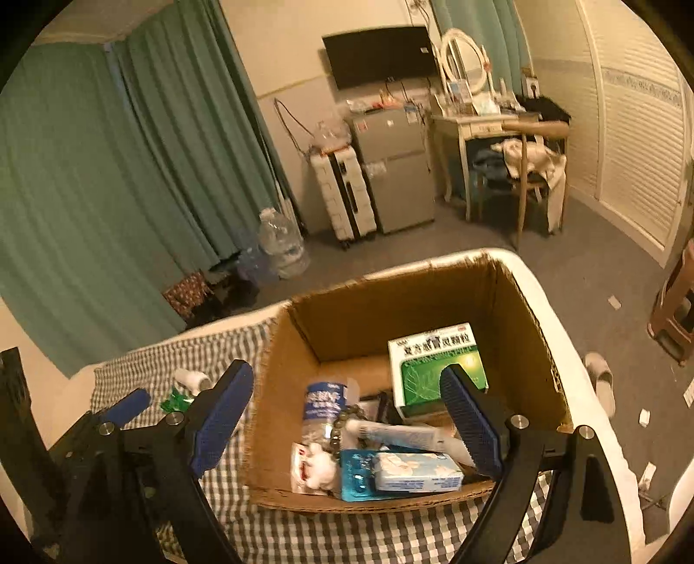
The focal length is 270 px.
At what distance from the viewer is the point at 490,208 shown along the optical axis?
163.8 centimetres

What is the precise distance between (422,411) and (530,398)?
0.389ft

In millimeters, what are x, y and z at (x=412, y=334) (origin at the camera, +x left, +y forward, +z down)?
(-88, 350, 58)

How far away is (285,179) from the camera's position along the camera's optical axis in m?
1.80

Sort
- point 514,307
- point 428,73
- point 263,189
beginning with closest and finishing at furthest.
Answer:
point 514,307
point 428,73
point 263,189

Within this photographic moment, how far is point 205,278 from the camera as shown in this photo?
1.84 metres

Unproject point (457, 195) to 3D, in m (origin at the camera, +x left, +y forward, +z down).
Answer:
(-0.848, 1.842, -0.733)

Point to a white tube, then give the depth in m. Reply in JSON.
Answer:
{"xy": [399, 434], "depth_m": 0.228}

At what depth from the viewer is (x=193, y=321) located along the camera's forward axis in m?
1.51

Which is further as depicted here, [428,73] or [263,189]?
[263,189]

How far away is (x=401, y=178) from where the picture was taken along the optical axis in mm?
1518

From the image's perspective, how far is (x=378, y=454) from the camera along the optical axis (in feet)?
0.71

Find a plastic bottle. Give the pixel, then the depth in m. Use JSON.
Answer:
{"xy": [323, 401], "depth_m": 0.296}

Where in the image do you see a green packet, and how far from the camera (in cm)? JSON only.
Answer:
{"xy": [176, 399], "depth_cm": 39.9}

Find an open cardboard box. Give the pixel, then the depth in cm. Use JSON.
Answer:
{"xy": [382, 308], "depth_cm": 31.6}

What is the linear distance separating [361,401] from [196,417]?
0.27m

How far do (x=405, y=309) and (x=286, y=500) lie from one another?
24.7 cm

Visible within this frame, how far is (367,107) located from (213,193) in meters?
1.31

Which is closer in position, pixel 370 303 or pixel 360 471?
pixel 360 471

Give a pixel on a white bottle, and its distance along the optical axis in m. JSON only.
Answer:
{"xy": [191, 378], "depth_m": 0.420}

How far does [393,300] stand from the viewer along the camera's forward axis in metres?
0.31

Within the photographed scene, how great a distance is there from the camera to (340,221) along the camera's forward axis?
164.8cm

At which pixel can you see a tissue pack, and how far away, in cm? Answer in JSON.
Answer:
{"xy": [417, 473], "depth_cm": 18.0}
